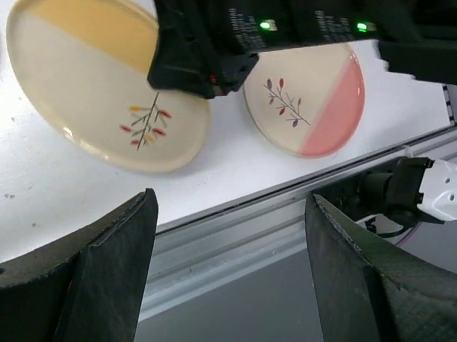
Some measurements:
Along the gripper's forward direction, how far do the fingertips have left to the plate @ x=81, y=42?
~0.211 m.

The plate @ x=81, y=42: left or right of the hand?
Left.

